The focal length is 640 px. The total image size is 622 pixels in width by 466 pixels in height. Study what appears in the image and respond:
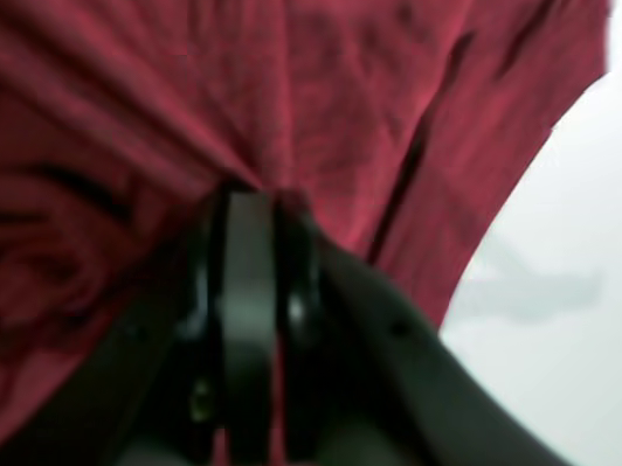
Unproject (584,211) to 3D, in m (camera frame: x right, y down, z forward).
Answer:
(0.097, -0.007, 0.239)

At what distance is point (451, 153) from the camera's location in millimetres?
191

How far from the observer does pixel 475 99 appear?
0.627 ft

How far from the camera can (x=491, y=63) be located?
7.53 inches

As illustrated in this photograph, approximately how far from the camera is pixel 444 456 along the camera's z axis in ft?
0.20

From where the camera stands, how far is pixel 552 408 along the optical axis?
254 mm

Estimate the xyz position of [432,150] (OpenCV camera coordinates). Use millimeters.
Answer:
(34, -24, 188)

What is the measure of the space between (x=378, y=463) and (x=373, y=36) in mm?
130

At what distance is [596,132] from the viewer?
0.763 ft

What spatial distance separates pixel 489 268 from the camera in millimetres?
233

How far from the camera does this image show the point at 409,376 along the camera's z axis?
0.238 feet

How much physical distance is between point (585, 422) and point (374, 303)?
0.21m

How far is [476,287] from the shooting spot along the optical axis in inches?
9.22

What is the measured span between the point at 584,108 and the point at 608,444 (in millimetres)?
135

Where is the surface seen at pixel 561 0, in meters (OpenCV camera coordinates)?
(0.073, -0.068, 0.195)
